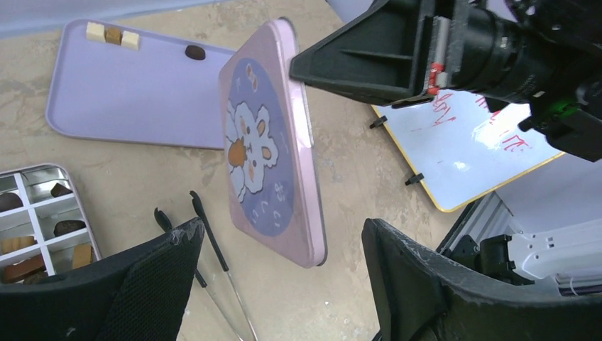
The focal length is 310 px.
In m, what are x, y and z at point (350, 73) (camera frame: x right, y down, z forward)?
(0.029, -0.066, 0.200)

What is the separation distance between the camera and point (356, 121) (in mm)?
693

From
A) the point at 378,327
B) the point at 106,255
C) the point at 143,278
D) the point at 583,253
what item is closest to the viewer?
the point at 143,278

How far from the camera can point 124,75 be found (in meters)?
0.492

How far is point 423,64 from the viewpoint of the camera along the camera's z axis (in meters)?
0.191

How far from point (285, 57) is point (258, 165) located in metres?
0.093

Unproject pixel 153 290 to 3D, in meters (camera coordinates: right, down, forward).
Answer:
(-0.046, 0.035, 0.092)

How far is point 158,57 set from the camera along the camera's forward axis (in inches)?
20.95

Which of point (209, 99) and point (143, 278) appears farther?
point (209, 99)

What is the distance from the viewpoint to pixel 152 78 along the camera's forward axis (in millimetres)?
511

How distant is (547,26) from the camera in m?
0.200

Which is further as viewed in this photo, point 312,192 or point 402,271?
point 312,192

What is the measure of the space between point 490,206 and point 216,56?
0.736 m

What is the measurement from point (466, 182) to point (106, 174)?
25.69 inches

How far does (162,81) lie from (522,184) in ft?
2.703

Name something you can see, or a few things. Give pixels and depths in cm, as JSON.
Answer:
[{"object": "purple tray", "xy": [128, 93], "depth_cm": 48.4}, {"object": "pink flower-printed lid", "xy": [270, 157], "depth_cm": 23.5}]

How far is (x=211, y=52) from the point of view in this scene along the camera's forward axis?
0.584 m

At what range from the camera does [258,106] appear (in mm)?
237
